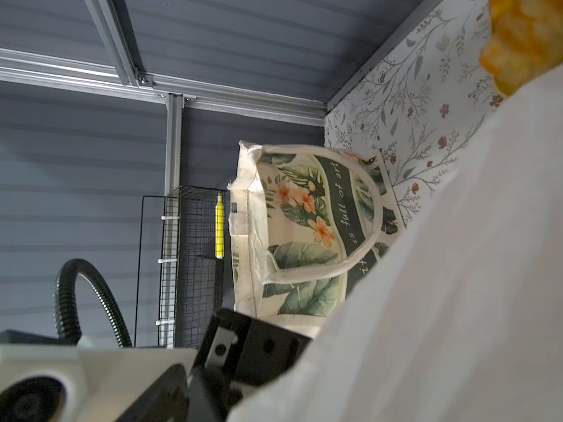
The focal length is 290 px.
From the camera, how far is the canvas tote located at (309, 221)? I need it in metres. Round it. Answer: approximately 0.35 m
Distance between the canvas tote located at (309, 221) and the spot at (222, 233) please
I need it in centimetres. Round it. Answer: approximately 28 cm
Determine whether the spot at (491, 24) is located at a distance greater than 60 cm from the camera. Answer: no
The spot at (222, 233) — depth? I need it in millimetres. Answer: approximately 587 mm
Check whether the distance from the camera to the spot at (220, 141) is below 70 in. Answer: yes
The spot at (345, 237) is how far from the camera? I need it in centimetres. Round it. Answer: approximately 38 cm
